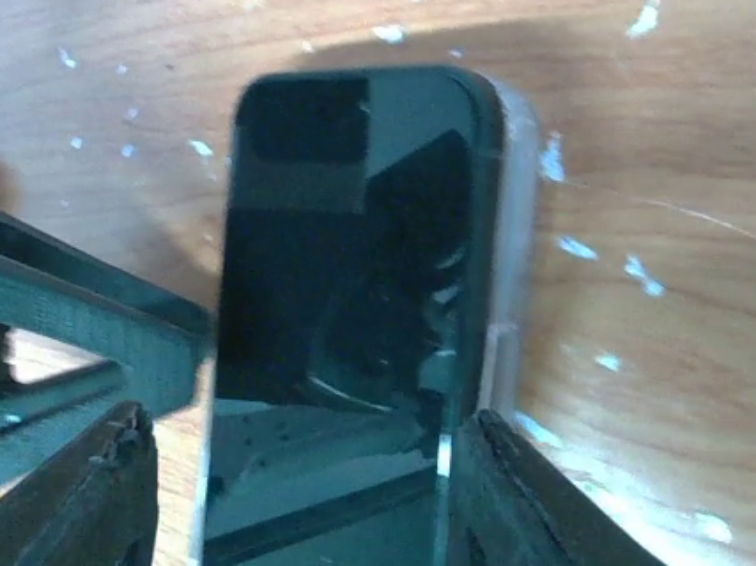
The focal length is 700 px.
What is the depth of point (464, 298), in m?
0.12
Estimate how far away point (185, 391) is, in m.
0.15
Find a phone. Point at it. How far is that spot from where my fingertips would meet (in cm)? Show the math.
Where the fingertips would meet: at (309, 434), depth ≈ 9.6 cm
Phone: at (383, 188), depth ≈ 13.1 cm
Forward = object depth - fingertip depth = 13.1 - 9.6 = 3.5 cm
Right of the fingertips ≈ 1.5 cm
Down from the fingertips ≈ -3.5 cm
Straight-line distance = √(forward² + right² + down²) = √(3.5² + 1.5² + (-3.5)²) = 5.2 cm
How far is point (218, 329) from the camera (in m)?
0.16
